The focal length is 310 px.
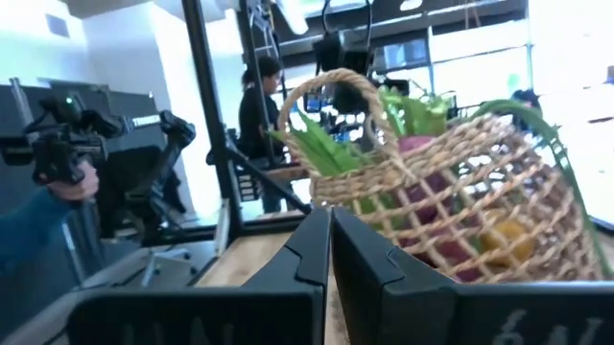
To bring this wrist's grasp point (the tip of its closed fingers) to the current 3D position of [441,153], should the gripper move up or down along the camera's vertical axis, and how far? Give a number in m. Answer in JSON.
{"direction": "up", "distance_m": 0.032}

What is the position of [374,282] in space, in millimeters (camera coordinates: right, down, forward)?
(14, 22, 61)

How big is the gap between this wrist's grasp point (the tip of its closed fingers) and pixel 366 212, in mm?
149

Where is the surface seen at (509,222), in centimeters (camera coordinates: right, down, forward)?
(13.9, 3.4, 21.1)

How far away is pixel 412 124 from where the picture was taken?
0.925ft

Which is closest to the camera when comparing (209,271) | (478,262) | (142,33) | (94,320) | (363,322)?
(94,320)

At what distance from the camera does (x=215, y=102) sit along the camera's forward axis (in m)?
0.762

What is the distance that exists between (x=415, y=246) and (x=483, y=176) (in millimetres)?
67

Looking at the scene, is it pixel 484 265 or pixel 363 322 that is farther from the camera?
pixel 484 265

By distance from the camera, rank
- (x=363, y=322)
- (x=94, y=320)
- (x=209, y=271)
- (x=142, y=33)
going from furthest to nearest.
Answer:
1. (x=142, y=33)
2. (x=209, y=271)
3. (x=363, y=322)
4. (x=94, y=320)

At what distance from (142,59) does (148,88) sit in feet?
1.129

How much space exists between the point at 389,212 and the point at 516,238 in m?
0.084

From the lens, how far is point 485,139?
0.742 feet

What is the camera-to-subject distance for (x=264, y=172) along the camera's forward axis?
2.579 feet

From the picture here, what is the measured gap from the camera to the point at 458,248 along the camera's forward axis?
0.213m

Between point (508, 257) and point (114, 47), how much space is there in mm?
4516

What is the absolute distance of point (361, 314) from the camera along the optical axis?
0.236ft

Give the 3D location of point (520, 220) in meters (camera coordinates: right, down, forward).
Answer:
(0.147, 0.033, 0.212)

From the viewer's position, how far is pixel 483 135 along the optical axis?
0.229 metres

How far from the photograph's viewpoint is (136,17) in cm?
369.5

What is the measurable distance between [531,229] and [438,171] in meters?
0.072

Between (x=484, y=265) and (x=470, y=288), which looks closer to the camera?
(x=470, y=288)

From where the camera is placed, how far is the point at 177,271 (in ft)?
8.719

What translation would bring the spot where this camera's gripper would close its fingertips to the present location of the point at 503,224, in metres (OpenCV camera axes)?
(0.124, 0.017, 0.102)

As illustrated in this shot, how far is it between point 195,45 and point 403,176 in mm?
687

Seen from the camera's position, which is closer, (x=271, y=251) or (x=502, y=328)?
(x=502, y=328)

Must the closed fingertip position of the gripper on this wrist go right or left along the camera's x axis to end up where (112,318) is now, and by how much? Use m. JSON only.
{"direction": "left", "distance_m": 0.032}
